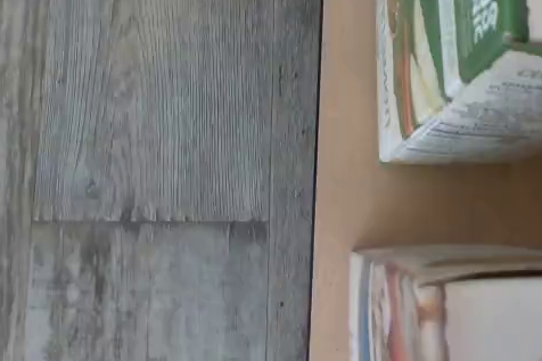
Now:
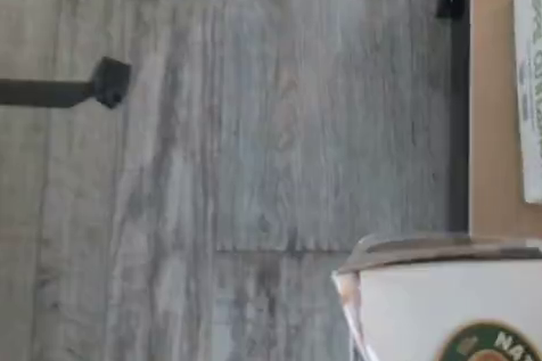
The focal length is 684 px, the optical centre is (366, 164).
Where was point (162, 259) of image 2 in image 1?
out of view
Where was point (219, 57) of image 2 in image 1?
out of view
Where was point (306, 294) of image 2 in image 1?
[143, 272]
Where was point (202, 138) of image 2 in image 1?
[21, 84]
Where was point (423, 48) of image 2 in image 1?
out of view
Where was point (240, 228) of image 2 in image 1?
[64, 193]
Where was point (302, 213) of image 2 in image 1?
[141, 176]
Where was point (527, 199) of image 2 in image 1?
[381, 159]
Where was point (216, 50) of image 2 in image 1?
out of view
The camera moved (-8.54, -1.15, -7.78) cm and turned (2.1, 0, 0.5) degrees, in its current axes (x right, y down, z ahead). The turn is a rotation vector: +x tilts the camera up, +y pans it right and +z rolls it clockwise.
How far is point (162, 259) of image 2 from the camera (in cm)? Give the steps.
Same point in image 1: out of view, so can't triangulate
Estimated depth ≈ 46.4 cm
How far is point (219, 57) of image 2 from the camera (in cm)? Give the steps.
Same point in image 1: out of view, so can't triangulate
Estimated depth ≈ 48.8 cm
